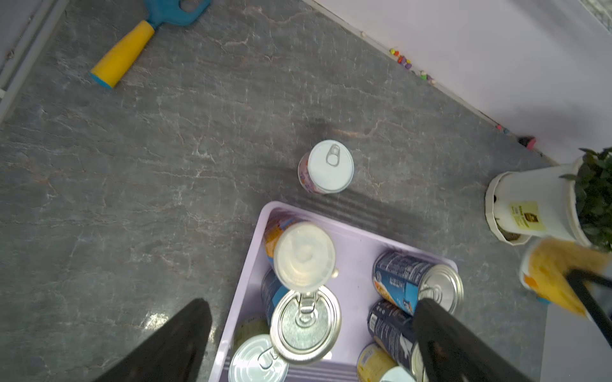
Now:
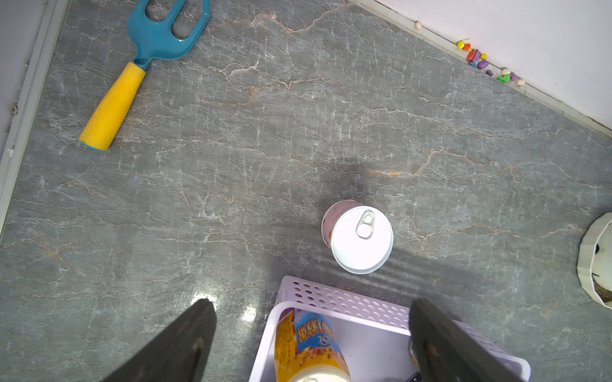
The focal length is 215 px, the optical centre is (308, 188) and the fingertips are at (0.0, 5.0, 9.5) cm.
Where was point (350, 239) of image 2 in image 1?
[322, 166]
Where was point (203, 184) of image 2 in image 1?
[198, 127]
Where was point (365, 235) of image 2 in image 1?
[333, 163]
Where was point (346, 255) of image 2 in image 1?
[319, 178]
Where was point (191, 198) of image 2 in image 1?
[186, 138]
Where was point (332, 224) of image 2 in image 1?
[308, 156]
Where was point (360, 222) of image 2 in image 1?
[329, 152]
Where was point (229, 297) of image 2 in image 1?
[217, 228]
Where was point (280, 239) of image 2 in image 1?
[263, 179]
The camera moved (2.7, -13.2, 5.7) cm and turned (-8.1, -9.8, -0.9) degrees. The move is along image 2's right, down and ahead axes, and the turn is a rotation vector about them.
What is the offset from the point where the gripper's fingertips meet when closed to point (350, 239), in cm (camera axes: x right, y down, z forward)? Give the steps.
Same point in image 1: (322, 166)
Lens distortion: small
Corrected for the turn = (322, 166) rotated by (8.1, 9.8, 0.9) degrees = (361, 134)
Parallax in y = 134 - 239 = -105 px
Pixels from centre = 134 - 188 = -54 px
Depth = (focal length · move down - pixels from centre · move ahead) / parallax = (215 · (-13.2) - (-54) · 5.7) / (-105) = (-2838 - (-307.8)) / (-105) = -2530.2 / (-105) = 24.1 cm
Right of the camera ≈ 4.7 cm
Down from the camera ≈ 5.4 cm
Offset = (right, down, depth) - fingertips = (4.7, 5.4, 24.1) - (0.0, 5.0, 9.5) = (4.7, 0.4, 14.6) cm
Would closing now pinch that exact spot? no
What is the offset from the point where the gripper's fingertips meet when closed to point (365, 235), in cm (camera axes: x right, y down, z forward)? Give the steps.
Same point in image 1: (333, 163)
Lens distortion: small
Corrected for the turn = (333, 163) rotated by (8.1, 9.8, 0.9) degrees = (373, 131)
Parallax in y = 131 - 235 = -104 px
Pixels from centre = 131 - 188 = -57 px
Depth = (focal length · move down - pixels from centre · move ahead) / parallax = (215 · (-13.2) - (-57) · 5.7) / (-104) = (-2838 - (-324.9)) / (-104) = -2513.1 / (-104) = 24.2 cm
Right of the camera ≈ 6.4 cm
Down from the camera ≈ 5.0 cm
Offset = (right, down, depth) - fingertips = (6.4, 5.0, 24.2) - (0.0, 5.0, 9.5) = (6.4, 0.0, 14.7) cm
Would closing now pinch that exact spot? no
